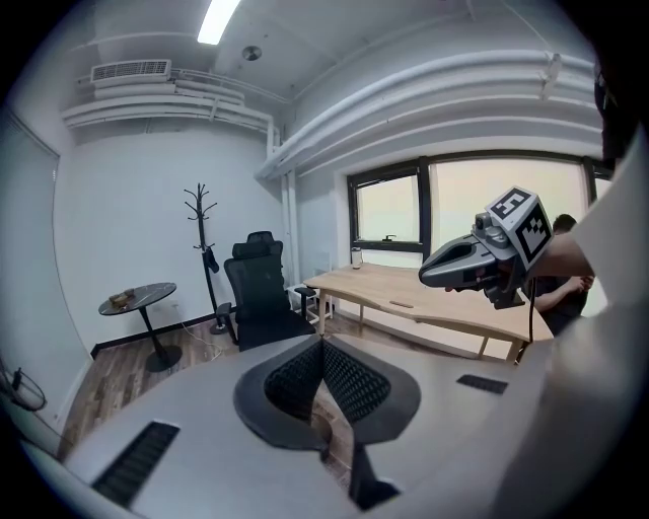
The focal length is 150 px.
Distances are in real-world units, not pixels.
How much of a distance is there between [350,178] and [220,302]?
2.442 metres

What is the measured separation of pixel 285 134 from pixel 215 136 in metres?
1.041

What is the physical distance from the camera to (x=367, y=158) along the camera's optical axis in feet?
4.383

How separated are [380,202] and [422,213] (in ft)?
1.674

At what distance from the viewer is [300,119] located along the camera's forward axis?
1.654m

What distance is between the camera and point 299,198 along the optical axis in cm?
218.9

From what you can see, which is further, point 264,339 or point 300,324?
point 300,324

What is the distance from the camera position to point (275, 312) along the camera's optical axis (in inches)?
48.05

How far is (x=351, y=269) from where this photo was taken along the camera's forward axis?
4.496ft

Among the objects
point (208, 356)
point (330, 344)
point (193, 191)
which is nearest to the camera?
point (330, 344)

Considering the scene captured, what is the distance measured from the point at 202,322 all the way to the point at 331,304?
1.812 meters

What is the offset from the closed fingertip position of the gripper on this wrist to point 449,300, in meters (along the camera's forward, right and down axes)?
(0.505, 0.633, 0.149)

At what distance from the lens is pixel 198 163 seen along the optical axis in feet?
4.700

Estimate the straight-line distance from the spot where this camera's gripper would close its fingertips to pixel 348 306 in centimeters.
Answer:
200.5

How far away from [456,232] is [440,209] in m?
0.271

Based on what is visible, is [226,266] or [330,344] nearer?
[330,344]

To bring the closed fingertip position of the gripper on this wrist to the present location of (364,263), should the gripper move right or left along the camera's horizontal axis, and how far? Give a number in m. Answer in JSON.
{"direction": "right", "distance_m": 0.456}

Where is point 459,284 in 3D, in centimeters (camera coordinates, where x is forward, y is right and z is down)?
(16.0, 18.4, 3.2)

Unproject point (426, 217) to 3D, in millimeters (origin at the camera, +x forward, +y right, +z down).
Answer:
(1275, 1018, -412)

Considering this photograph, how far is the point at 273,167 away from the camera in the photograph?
1869 millimetres

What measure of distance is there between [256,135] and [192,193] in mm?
1353

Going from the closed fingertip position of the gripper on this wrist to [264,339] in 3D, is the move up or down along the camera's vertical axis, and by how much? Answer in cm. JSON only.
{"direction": "down", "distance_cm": 44.8}

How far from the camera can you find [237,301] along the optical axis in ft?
3.741

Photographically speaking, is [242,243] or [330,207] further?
[330,207]

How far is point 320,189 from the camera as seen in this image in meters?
1.858

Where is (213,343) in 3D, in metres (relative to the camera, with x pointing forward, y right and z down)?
(1.359, -1.187, 0.922)

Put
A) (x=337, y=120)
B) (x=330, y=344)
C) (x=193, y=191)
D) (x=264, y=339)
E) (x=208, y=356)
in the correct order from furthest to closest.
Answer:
(x=193, y=191), (x=208, y=356), (x=337, y=120), (x=264, y=339), (x=330, y=344)
